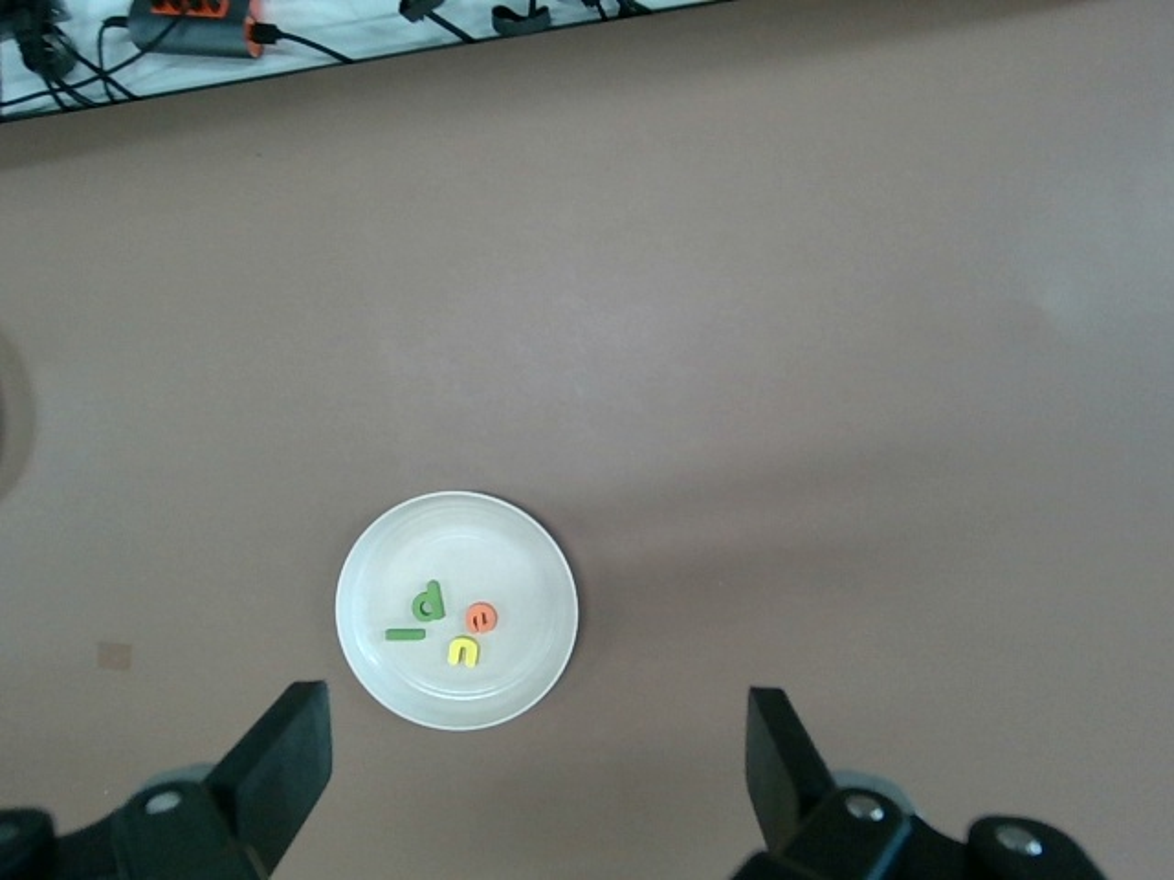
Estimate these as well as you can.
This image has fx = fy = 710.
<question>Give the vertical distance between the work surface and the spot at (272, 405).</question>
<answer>0 millimeters</answer>
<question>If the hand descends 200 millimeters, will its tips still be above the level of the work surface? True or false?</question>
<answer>True</answer>
